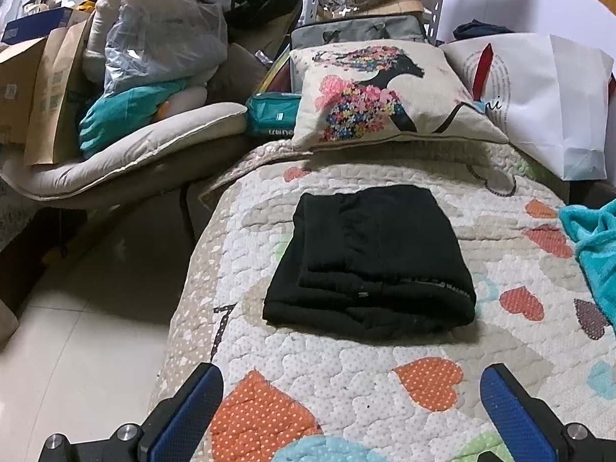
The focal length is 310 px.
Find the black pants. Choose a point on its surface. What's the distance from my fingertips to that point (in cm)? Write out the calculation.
Where the fingertips would meet: pixel (351, 354), depth ≈ 13.1 cm
Black pants: pixel (373, 258), depth ≈ 26.0 cm
Ahead = object depth - fingertip depth = 26.0 - 13.1 = 12.9 cm
Right of the fingertips ≈ 1.9 cm
Down from the fingertips ≈ -4.8 cm
Total distance = √(ahead² + right² + down²) = √(12.9² + 1.9² + (-4.8)²) = 13.9 cm
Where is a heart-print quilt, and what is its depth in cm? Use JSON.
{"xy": [353, 438], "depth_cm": 19.9}
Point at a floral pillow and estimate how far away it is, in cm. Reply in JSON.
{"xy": [378, 94], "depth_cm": 44.8}
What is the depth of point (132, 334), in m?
0.617
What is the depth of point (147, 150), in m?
0.412
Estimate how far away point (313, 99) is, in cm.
46.1
